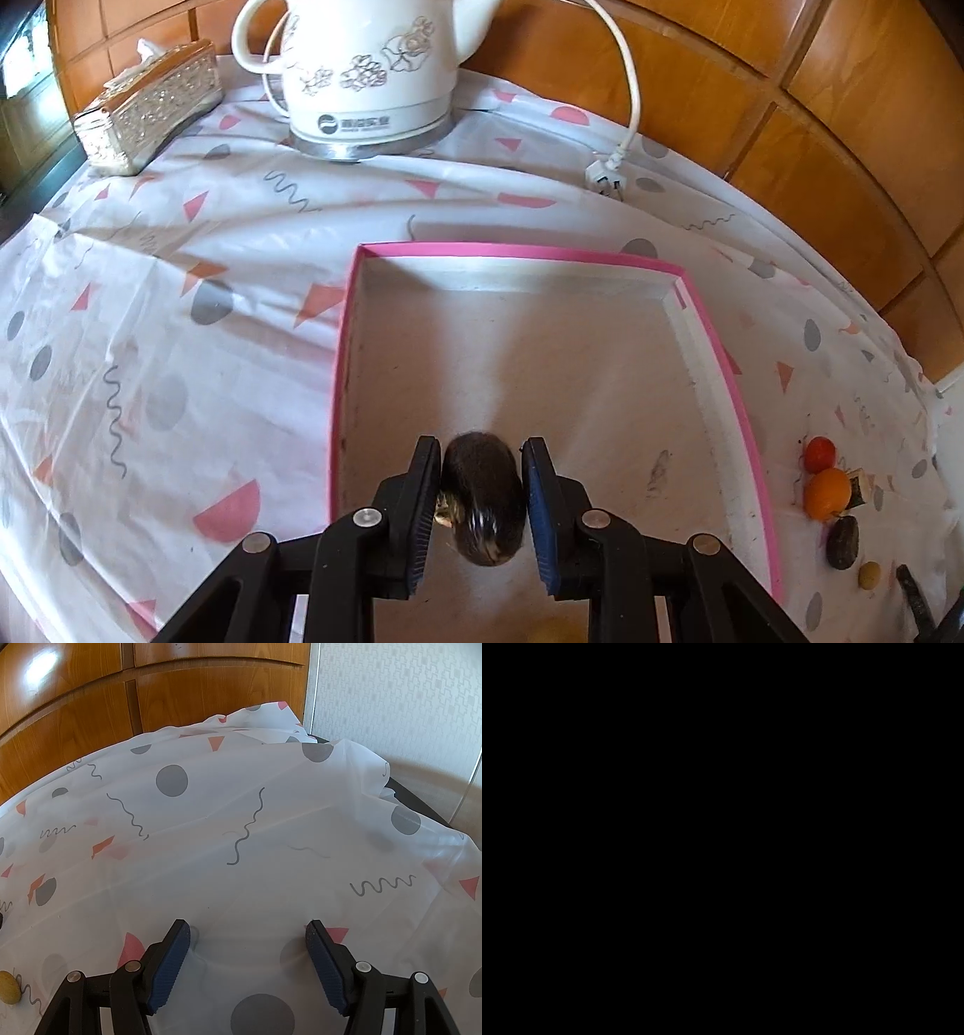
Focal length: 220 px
So how far away from us is the thin white plastic tablecloth located at (252, 838) in this picture, in inches?
Answer:
6.5
So how far away from us is point (222, 944) in this picture, in inches?
Answer:
4.2
So how far away from us is point (164, 817) in this picture, in inches?
Answer:
7.4
So how far away from us is point (362, 921) in this picture, in inches?
Answer:
4.5
So how far away from us is point (414, 781) in this picture, in inches?
Answer:
11.4
So how far away from us is point (398, 757) in this picture, in inches?
Answer:
12.1
Need depth of point (409, 842) from the camera. Give it in inches.
Answer:
6.2
What depth would a depth sensor at the camera report for point (131, 765), in inches?
Answer:
9.5
